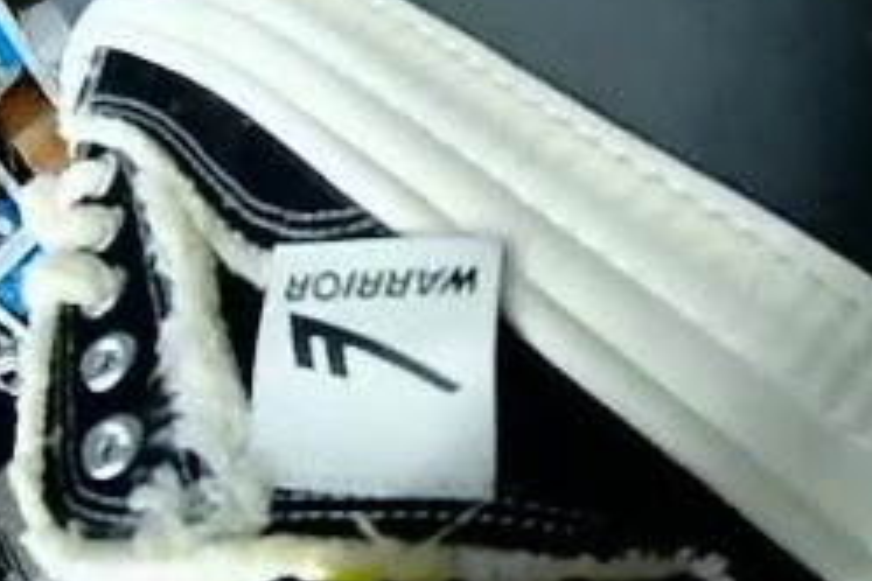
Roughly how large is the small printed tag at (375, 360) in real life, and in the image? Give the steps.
Real size ≈ 3.5 cm
Edges: (373, 493), (378, 238)
Apparent size = √((378 - 373)² + (493 - 238)²) = 255 px
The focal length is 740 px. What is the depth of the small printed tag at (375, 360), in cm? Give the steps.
Distance = focal length × real size / apparent size = 740 × 3.5 / 255 = 10.2 cm
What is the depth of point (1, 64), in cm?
227.2
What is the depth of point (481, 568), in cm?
8.1
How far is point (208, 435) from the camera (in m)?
0.097
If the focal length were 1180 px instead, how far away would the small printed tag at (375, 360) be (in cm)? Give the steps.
Distance = focal length × real size / apparent size = 1180 × 3.5 / 255 = 16.2 cm
